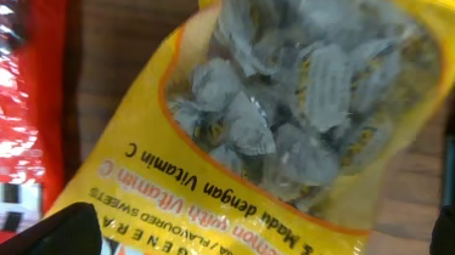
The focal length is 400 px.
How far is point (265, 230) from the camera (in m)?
0.12
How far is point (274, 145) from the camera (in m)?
0.12
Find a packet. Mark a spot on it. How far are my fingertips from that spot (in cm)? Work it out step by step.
Where the fingertips would meet: at (259, 226), depth: about 9.5 cm
Packet: at (297, 81), depth: about 11.9 cm
Ahead = object depth - fingertip depth = 11.9 - 9.5 = 2.4 cm
Right of the fingertips: about 1.1 cm
Down from the fingertips: about -3.5 cm
Straight-line distance = sqrt(ahead^2 + right^2 + down^2) = sqrt(2.4^2 + 1.1^2 + (-3.5)^2) = 4.4 cm
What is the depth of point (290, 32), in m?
0.12
